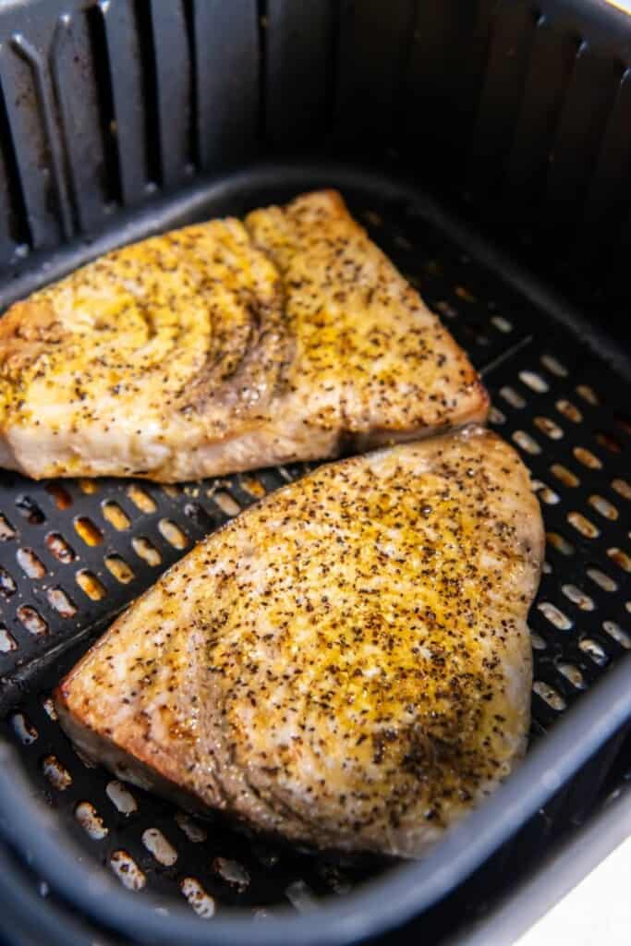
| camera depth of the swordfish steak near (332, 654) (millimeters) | 443 |
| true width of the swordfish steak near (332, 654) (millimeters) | 102 |
